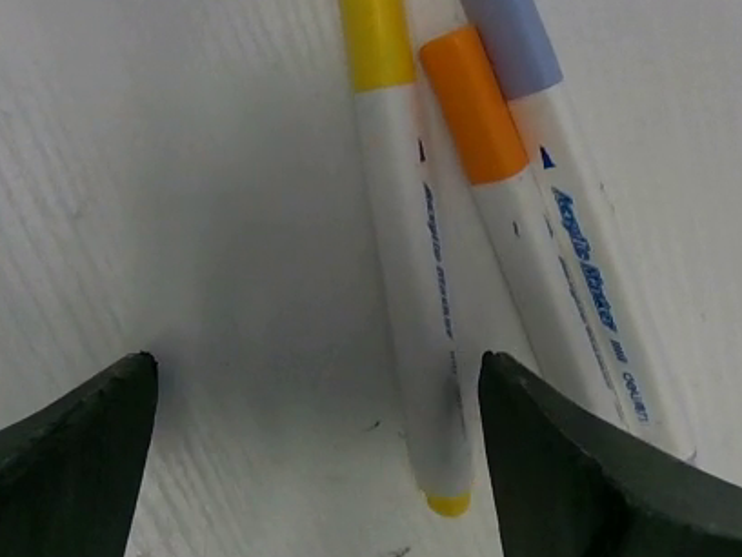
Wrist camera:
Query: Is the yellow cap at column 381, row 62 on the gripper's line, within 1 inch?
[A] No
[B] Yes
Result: A
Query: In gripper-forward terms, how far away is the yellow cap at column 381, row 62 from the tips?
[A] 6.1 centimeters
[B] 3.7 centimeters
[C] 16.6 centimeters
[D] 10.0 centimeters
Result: B
